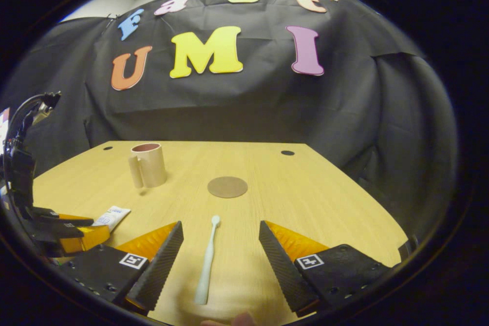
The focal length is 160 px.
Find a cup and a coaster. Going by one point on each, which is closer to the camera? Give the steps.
Cup: pixel (148, 164), depth ≈ 31.5 cm
Coaster: pixel (227, 187), depth ≈ 34.7 cm
Compare the depths: 31.5 < 34.7
Closer to the camera: cup
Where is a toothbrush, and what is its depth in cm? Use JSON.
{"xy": [208, 262], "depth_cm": 15.3}
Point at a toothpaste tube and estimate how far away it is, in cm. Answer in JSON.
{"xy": [113, 215], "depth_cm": 21.5}
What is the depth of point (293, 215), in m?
0.246
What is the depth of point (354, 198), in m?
0.259
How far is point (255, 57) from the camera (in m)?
0.544
